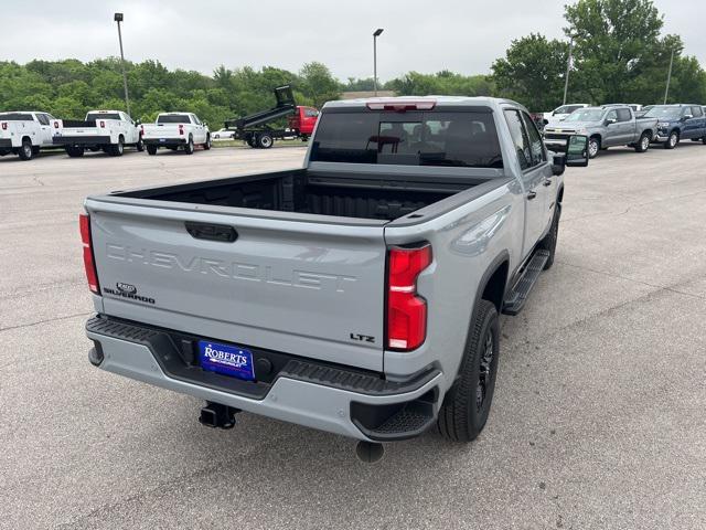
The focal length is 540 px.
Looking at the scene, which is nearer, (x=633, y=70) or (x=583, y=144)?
(x=583, y=144)

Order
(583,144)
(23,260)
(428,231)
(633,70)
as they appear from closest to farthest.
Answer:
1. (428,231)
2. (583,144)
3. (23,260)
4. (633,70)

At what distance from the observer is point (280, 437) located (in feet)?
10.7

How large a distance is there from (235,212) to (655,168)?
17996 millimetres

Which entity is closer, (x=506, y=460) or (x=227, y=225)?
(x=227, y=225)

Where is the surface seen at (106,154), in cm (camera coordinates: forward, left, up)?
(2533, 1162, 523)

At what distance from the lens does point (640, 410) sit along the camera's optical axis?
11.7 ft

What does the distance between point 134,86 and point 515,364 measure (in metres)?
79.7

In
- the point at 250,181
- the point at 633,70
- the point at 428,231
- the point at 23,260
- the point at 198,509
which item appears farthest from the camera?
the point at 633,70

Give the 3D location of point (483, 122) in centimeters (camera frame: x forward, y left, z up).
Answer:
(398, -97, 106)

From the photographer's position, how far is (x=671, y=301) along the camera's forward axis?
5.57 m

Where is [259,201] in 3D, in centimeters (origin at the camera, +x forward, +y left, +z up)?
(423, 73, 50)

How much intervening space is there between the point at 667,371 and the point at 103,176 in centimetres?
1569

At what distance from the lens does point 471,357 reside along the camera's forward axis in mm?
2908

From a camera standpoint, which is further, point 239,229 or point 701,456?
point 701,456

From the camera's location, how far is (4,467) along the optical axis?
300 centimetres

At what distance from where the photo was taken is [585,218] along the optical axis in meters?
9.87

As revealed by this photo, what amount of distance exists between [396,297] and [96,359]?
1801 millimetres

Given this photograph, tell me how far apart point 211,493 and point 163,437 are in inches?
25.5

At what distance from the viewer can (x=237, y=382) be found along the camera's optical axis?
2.65 meters

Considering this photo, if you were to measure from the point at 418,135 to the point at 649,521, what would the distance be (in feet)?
9.62

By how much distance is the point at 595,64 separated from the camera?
5903 centimetres

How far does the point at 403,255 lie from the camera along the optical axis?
7.04ft
